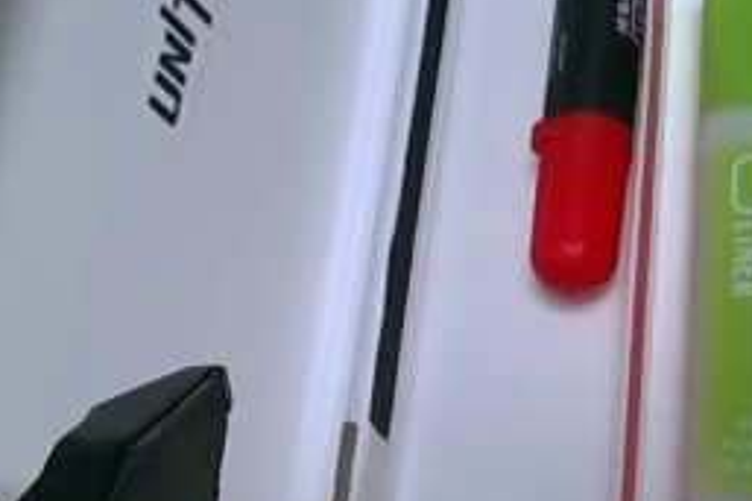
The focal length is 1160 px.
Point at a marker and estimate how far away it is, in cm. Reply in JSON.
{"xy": [586, 133], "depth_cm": 21.6}
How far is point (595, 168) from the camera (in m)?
0.214
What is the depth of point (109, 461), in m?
0.098
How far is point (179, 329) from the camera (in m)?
0.193
